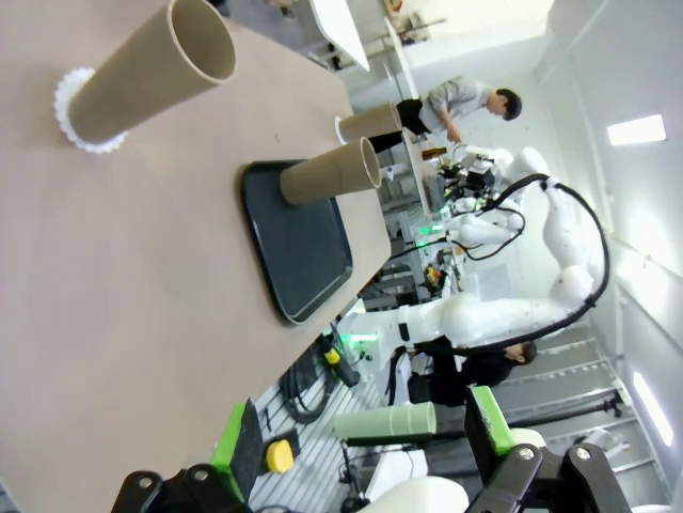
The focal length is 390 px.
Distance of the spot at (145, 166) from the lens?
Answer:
38.4 centimetres
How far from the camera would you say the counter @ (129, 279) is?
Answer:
34.1 centimetres
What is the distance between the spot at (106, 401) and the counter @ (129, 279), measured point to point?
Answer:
12.0 centimetres
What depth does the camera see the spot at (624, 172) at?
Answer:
279.5 centimetres
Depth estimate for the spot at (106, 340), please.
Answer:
30.1 centimetres
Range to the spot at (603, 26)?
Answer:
225.6 centimetres
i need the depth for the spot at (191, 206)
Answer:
44.5 centimetres
